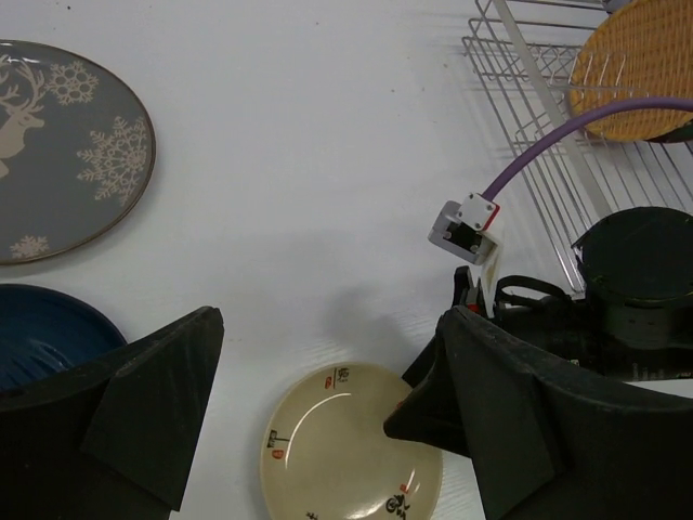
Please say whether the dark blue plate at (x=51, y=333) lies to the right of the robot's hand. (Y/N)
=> N
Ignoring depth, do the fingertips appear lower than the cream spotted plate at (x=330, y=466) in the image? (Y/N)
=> N.
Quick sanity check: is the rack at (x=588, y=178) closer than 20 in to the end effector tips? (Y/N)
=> Y
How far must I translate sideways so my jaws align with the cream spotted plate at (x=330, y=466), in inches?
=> My estimate is 0.4 in to the left.
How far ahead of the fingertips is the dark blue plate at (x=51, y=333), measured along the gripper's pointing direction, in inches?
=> The dark blue plate at (x=51, y=333) is 2.7 in ahead.
